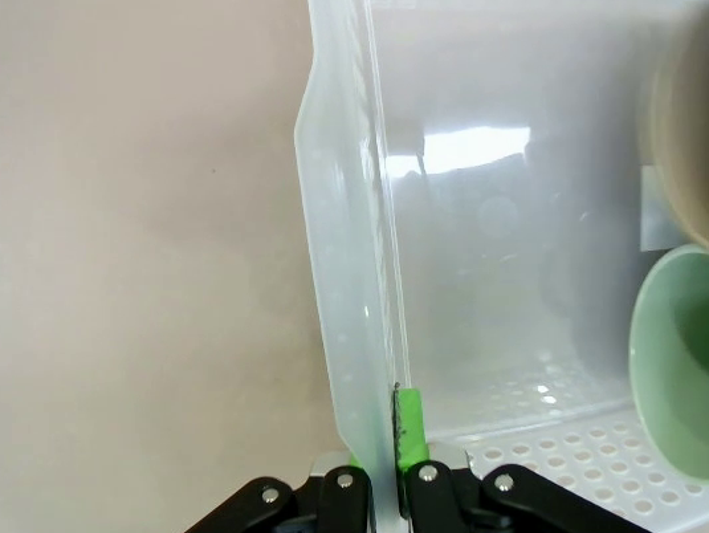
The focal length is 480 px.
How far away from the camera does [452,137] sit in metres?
0.18

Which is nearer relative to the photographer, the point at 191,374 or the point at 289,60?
the point at 289,60

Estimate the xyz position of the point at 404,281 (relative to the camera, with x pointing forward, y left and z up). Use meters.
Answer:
(0.197, -0.021, -0.006)

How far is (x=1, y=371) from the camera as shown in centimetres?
23.1

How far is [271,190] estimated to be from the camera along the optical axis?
19.2 cm

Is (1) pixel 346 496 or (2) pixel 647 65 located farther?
(2) pixel 647 65

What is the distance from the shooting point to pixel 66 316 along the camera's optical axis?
0.22 metres

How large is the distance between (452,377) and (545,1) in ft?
0.54

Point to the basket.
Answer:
(346, 211)

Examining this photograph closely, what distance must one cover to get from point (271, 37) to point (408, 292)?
11.9 centimetres

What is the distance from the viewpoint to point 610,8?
0.524 ft

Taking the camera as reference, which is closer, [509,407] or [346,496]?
[346,496]

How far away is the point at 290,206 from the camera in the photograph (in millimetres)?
193

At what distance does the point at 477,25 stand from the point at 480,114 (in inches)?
1.42

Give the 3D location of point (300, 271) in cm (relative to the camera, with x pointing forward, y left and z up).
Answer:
(19.9, 2.3, -0.2)

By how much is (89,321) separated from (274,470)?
12.0 cm

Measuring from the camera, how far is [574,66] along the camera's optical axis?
0.17 metres

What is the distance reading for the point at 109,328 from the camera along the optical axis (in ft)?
0.70
